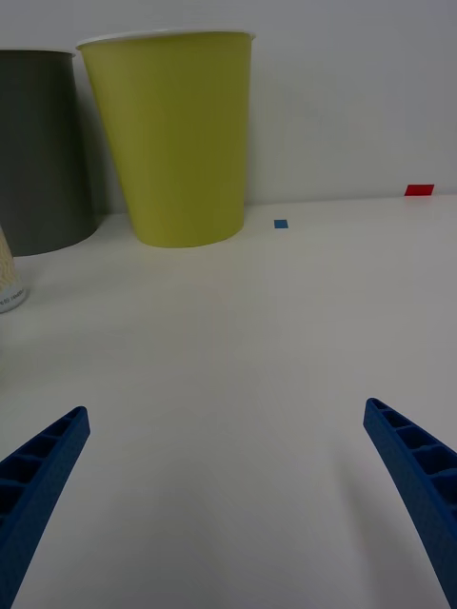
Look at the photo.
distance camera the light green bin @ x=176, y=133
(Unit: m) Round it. Approximately 0.41 metres
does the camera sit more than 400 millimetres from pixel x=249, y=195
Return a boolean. True
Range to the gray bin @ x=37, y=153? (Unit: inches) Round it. Approximately 18 inches
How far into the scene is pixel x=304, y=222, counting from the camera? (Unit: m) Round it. Approximately 0.54 metres
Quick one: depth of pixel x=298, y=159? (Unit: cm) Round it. Approximately 60 centimetres
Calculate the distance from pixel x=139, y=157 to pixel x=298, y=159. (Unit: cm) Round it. Approximately 28 centimetres
